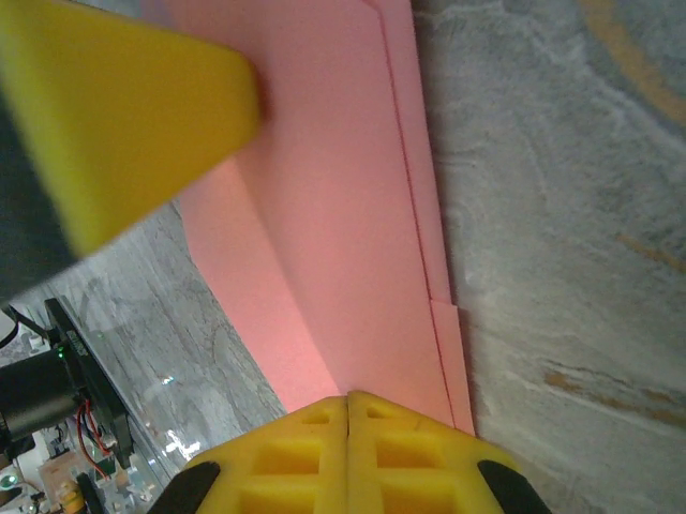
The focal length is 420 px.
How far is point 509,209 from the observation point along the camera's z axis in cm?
5.7

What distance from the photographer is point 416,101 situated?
0.062 m

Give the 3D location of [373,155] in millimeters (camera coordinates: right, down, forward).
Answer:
(5, -17, 69)

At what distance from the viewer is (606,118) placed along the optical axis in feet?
0.151

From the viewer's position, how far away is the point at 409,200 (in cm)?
6.7

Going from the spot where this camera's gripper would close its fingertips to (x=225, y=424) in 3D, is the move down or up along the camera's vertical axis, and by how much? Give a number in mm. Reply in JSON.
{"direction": "down", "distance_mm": 29}

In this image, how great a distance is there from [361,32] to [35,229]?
0.056m

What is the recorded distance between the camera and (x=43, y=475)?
0.744m

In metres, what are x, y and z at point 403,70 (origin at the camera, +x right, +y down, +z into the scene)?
(0.009, -0.028, 0.062)

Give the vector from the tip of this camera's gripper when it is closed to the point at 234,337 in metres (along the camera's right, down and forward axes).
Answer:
(-0.036, -0.010, 0.040)

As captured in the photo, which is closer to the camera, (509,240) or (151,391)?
(509,240)

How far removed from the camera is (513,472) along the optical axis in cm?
6.0

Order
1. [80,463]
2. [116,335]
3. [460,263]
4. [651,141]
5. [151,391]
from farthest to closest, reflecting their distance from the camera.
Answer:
[80,463] > [116,335] > [151,391] > [460,263] > [651,141]

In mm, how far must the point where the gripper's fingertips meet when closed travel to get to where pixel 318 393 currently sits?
13

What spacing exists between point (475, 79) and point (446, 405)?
0.053 meters

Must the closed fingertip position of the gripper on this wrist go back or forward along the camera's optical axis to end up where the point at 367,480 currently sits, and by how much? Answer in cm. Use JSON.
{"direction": "back", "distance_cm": 3.4}

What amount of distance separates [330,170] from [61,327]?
0.420m

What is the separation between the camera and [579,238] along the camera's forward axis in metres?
0.051

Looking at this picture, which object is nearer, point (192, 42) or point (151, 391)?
point (192, 42)

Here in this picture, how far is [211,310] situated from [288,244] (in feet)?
0.199

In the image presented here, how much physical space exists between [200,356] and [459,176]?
5.18 inches

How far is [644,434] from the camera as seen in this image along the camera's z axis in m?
0.052

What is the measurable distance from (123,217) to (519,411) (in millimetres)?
68

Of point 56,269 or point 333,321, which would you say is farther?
point 333,321

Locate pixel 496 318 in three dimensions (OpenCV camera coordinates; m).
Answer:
(0.023, 0.009, 0.063)

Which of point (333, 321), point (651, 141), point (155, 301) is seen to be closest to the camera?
point (651, 141)

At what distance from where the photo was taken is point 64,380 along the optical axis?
0.353m
